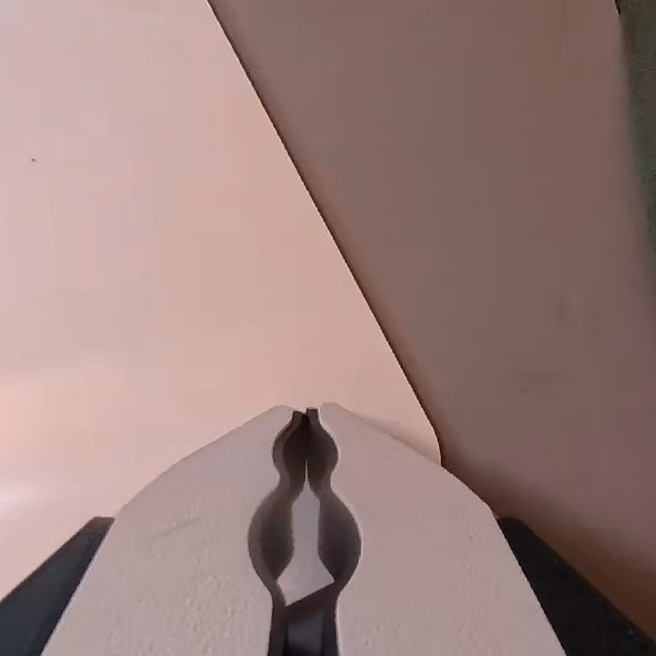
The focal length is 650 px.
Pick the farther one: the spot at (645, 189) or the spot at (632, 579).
The spot at (645, 189).
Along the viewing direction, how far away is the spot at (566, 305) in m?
0.158 m.
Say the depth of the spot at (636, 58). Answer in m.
0.178 m.
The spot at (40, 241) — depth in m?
0.159 m.
